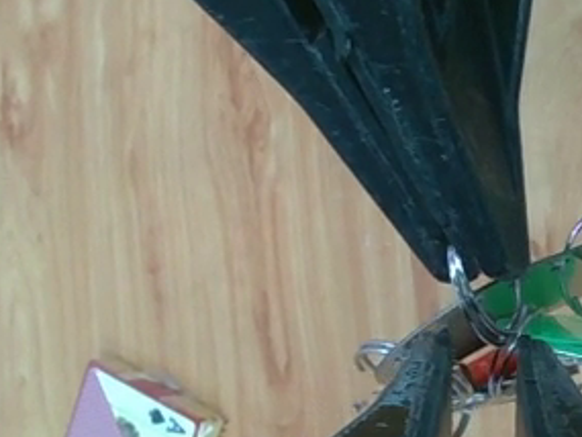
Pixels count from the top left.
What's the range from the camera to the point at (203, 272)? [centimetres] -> Roughly 52.4 cm.
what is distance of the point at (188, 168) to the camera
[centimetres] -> Roughly 53.9 cm.
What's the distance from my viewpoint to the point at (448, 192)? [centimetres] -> Roughly 12.7 cm.
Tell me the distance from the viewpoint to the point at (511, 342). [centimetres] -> Roughly 14.5 cm.
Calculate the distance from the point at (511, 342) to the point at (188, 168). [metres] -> Roughly 0.407 m.
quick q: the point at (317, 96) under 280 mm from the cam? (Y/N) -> Y.
